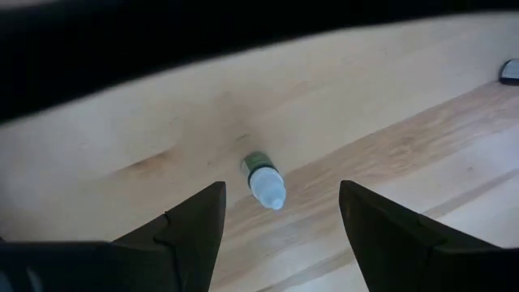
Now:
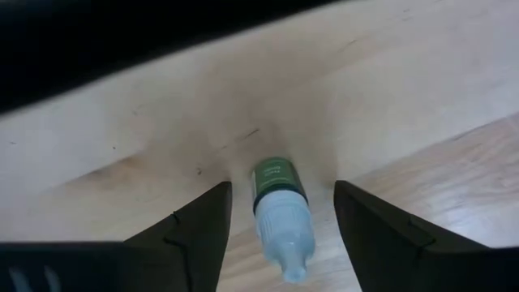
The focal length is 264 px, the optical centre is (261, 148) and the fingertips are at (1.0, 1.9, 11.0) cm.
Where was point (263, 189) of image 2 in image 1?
[253, 167]
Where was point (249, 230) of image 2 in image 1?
[245, 198]
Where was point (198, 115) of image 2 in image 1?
[210, 125]
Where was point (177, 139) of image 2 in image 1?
[196, 140]
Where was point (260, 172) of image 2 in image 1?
[249, 159]
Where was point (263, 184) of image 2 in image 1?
[253, 165]
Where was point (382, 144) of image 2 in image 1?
[326, 140]
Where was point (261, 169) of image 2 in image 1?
[249, 158]
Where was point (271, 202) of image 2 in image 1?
[259, 175]
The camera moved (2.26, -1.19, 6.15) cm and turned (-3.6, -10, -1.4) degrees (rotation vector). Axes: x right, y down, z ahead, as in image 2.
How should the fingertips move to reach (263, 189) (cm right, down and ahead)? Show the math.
In image 1: (253, 167)
Lens distortion: small
Without the rotation = (253, 167) rotated by (3.6, 10, 1.4) degrees = (299, 151)
Disparity in y = 151 - 189 = -38 px
Pixels from centre = 151 - 148 = 3 px
Depth = (focal length * move down - pixels from centre * move ahead) / disparity = (264 * (-1.19) - 3 * 6.15) / (-38) = (-314.16 - 18.45) / (-38) = -332.61 / (-38) = 8.8 cm
Right of the camera = (x - centre x) * depth / focal length = (263 - 261) * 8.8 / 264 = 0.1 cm
Down from the camera = (y - centre y) * depth / focal length = (189 - 148) * 8.8 / 264 = 1.4 cm
Offset = (right, down, depth) - fingertips = (0.1, 1.4, 8.8) - (1.0, 1.9, 11.0) = (-0.9, -0.5, -2.2) cm
Is that point where the fingertips would close? maybe
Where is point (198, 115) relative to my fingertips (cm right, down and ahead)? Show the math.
In image 1: (210, 125)
Lens distortion: small
Without the rotation = (210, 125) rotated by (3.6, 10, 1.4) degrees = (257, 108)
Disparity in x = 257 - 198 = 59 px
Pixels from centre = 257 - 261 = -4 px
Depth = (focal length * move right - pixels from centre * move ahead) / disparity = (264 * 2.26 - (-4) * 6.15) / 59 = (596.64 - (-24.6)) / 59 = 621.24 / 59 = 10.5 cm
Right of the camera = (x - centre x) * depth / focal length = (198 - 261) * 10.5 / 264 = -2.5 cm
Down from the camera = (y - centre y) * depth / focal length = (115 - 148) * 10.5 / 264 = -1.3 cm
Offset = (right, down, depth) - fingertips = (-2.5, -1.3, 10.5) - (1.0, 1.9, 11.0) = (-3.5, -3.2, -0.5) cm
Is that point where the fingertips would close? no
